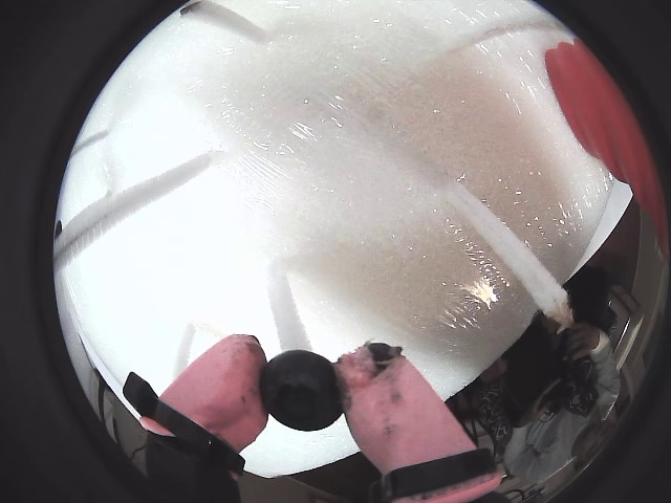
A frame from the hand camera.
Calculate the distance from point (462, 254) to point (439, 316). (Unit: cm)
3.0
Quick one: depth of point (411, 263)? (Unit: cm)
16.6
What's the distance from my viewpoint to point (260, 257)? (Unit: cm)
16.2
camera to point (388, 298) distance pls
(Unit: cm)
16.5
Camera-to-point (452, 234) range? (Unit: cm)
16.4
I'd like the distance from the camera to point (274, 216). (Unit: cm)
16.2
I'd like the distance from the camera to point (439, 316). (Unit: cm)
16.4
Depth to point (462, 254), please. (Unit: cm)
16.4
